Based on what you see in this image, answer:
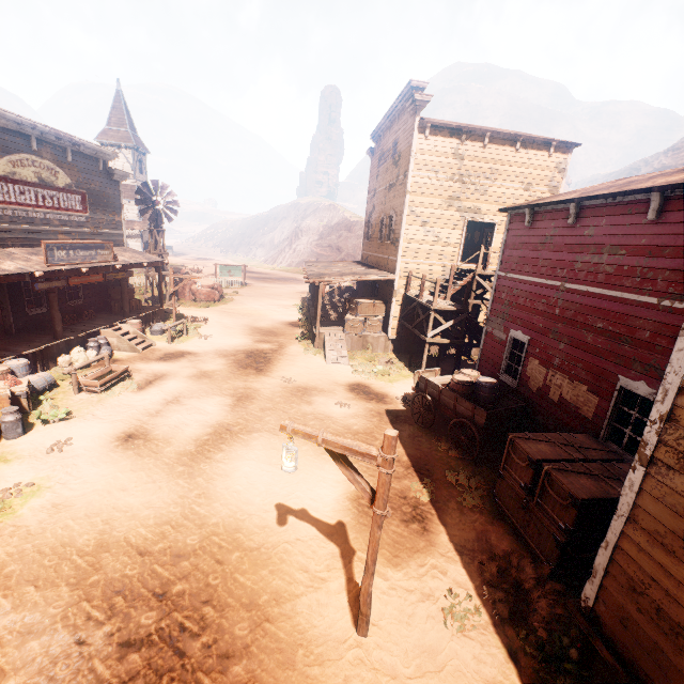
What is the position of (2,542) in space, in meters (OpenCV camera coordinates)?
(-6.00, 3.55, 6.05)

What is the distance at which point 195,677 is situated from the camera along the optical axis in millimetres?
4465

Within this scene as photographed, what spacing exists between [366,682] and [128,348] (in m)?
15.2

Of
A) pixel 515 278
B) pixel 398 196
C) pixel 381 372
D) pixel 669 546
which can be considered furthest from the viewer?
pixel 398 196

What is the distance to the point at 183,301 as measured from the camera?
2684 cm

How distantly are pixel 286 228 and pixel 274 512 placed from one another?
74.8m

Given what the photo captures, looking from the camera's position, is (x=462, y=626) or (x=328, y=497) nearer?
(x=462, y=626)

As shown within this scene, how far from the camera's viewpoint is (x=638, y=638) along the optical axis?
3973mm

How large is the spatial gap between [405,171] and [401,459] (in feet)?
45.1

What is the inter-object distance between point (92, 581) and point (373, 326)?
15.1 m

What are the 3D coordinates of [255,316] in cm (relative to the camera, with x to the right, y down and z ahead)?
(-606, -177, 2409)

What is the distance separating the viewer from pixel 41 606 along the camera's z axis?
5.11m

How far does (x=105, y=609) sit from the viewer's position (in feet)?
16.9

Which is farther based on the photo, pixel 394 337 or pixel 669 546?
pixel 394 337

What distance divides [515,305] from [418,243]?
7406 mm

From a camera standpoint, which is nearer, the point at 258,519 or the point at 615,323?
the point at 258,519

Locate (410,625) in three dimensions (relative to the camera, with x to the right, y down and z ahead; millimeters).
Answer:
(1069, 4401, 5305)

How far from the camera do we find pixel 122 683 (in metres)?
4.34

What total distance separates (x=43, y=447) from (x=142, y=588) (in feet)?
17.9

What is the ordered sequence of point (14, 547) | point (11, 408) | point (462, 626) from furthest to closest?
point (11, 408) > point (14, 547) > point (462, 626)

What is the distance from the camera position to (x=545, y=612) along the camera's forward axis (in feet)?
17.6

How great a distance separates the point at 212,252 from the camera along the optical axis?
7625cm

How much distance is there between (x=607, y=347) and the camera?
7730 millimetres
